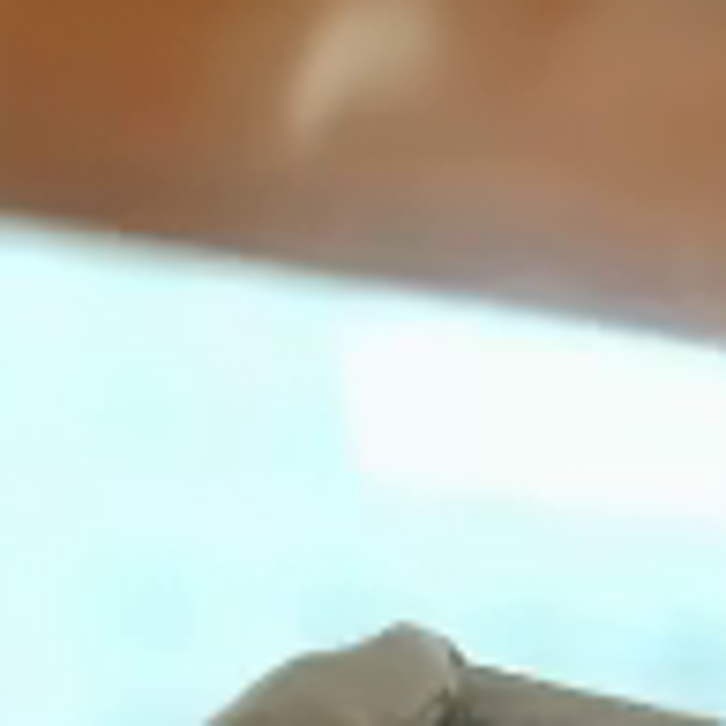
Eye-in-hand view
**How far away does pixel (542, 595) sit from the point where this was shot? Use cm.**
70.0 cm

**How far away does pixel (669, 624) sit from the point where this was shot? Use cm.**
71.1 cm

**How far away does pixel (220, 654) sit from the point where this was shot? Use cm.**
63.9 cm

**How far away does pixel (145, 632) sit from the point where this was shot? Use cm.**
63.6 cm

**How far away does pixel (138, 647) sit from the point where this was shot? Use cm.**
63.1 cm

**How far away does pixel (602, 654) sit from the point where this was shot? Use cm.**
69.2 cm

